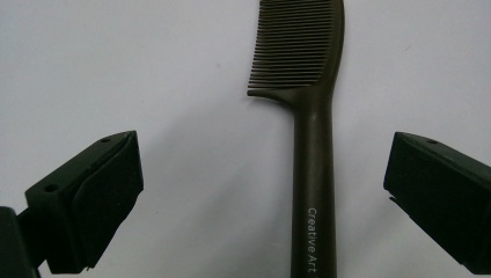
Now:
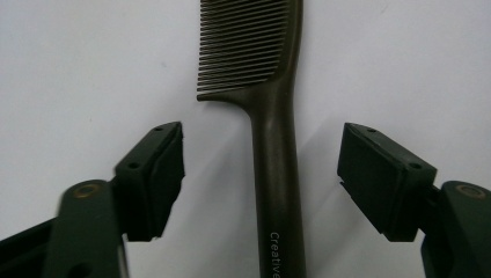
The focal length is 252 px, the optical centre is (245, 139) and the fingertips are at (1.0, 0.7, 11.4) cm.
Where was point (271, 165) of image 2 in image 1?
[312, 169]
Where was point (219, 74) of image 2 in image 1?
[269, 76]
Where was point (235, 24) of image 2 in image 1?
[287, 34]
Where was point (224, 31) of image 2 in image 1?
[277, 43]
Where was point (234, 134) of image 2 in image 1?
[276, 132]
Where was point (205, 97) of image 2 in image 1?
[254, 93]
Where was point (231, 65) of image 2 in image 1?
[280, 67]
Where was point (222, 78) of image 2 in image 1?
[272, 78]
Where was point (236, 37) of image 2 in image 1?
[287, 45]
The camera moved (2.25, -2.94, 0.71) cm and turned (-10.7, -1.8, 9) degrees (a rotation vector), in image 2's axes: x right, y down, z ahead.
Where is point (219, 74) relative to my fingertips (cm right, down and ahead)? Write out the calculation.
Same point in image 1: (269, 76)
Lens distortion: small
With the camera's turn undone = (269, 76) rotated by (10.7, 1.8, -9) degrees = (264, 19)
Parallax in y = 19 - 74 = -55 px
Pixels from centre = 19 - 139 = -120 px
Depth = (focal length × move down - pixels from centre × move ahead) / parallax = (252 × (-2.94) - (-120) × 0.71) / (-55) = (-740.88 - (-85.2)) / (-55) = -655.68 / (-55) = 11.9 cm
Right of the camera = (x - centre x) × depth / focal length = (219 - 245) × 11.9 / 252 = -1.2 cm
Down from the camera = (y - centre y) × depth / focal length = (74 - 139) × 11.9 / 252 = -3.1 cm
Offset = (right, down, depth) - fingertips = (-1.2, -3.1, 11.9) - (1.0, 0.7, 11.4) = (-2.2, -3.8, 0.5) cm
Is that point where the fingertips would close? no
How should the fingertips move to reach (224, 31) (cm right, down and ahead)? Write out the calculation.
Same point in image 1: (277, 43)
Lens distortion: small
With the camera's turn undone = (277, 43) rotated by (10.7, 1.8, -9) degrees = (268, -21)
Parallax in y = -21 - 31 = -52 px
Pixels from centre = -21 - 139 = -160 px
Depth = (focal length × move down - pixels from centre × move ahead) / parallax = (252 × (-2.94) - (-160) × 0.71) / (-52) = (-740.88 - (-113.6)) / (-52) = -627.28 / (-52) = 12.1 cm
Right of the camera = (x - centre x) × depth / focal length = (224 - 245) × 12.1 / 252 = -1.0 cm
Down from the camera = (y - centre y) × depth / focal length = (31 - 139) × 12.1 / 252 = -5.2 cm
Offset = (right, down, depth) - fingertips = (-1.0, -5.2, 12.1) - (1.0, 0.7, 11.4) = (-2.0, -5.9, 0.7) cm
Is that point where the fingertips would close? no
